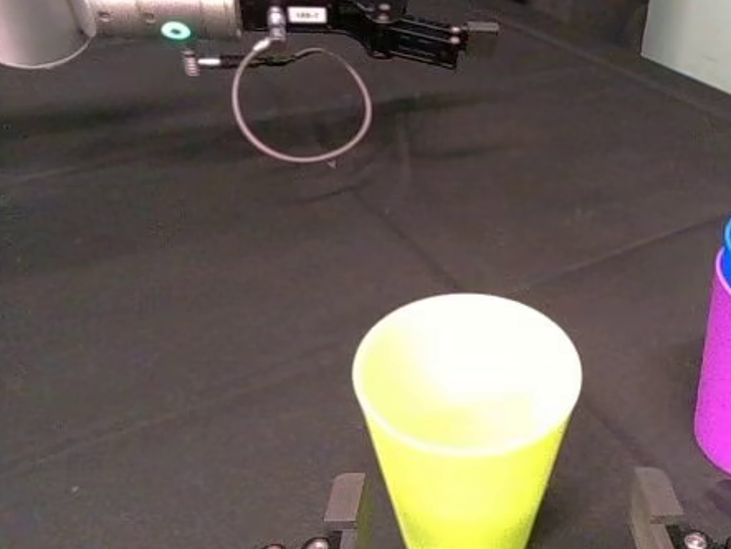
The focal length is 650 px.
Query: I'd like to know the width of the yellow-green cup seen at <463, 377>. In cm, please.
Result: 5.5 cm.
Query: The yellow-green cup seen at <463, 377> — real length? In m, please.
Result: 0.088 m.
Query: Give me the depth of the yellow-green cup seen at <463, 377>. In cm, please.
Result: 21.5 cm.
